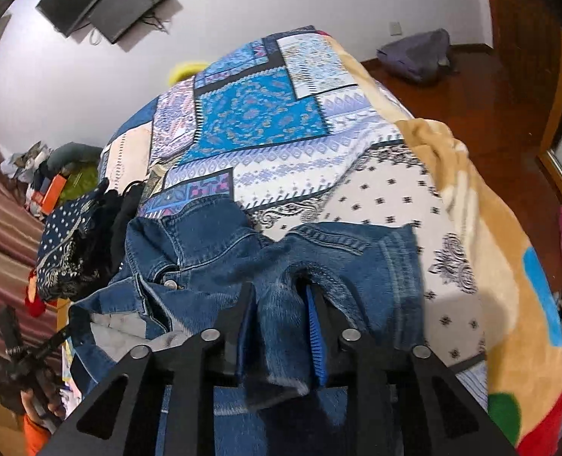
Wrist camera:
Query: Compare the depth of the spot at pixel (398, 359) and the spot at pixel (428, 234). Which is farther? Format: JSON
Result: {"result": "spot at pixel (428, 234)"}
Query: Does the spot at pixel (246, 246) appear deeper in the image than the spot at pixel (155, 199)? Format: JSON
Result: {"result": false}
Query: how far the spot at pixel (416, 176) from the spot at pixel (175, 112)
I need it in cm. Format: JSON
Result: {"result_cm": 56.5}
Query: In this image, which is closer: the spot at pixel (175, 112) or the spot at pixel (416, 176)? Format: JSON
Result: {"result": "spot at pixel (416, 176)"}
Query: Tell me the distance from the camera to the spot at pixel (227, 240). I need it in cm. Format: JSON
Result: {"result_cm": 24.0}
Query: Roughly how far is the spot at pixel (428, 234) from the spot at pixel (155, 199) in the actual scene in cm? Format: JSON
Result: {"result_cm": 36.3}
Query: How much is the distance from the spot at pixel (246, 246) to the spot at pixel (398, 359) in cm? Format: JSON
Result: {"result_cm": 17.9}
